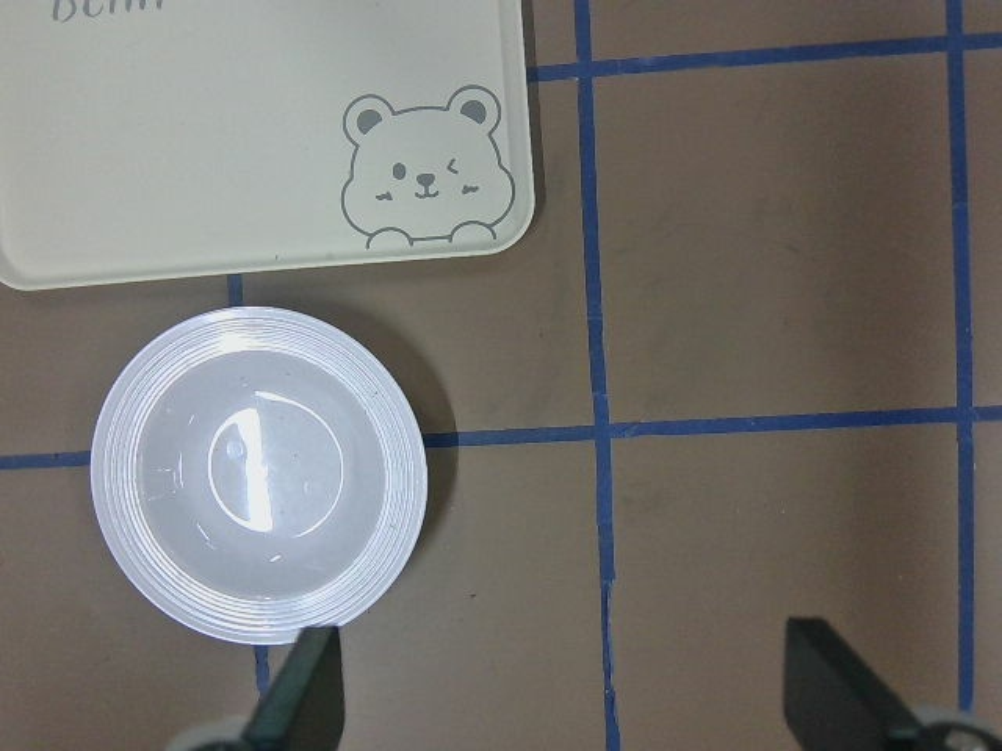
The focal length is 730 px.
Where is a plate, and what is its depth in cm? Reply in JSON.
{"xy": [259, 473], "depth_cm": 50.3}
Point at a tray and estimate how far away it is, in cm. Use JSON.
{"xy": [185, 136], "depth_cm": 49.4}
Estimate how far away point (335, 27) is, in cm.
48.3
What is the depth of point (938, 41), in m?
0.47
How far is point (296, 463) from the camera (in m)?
0.50
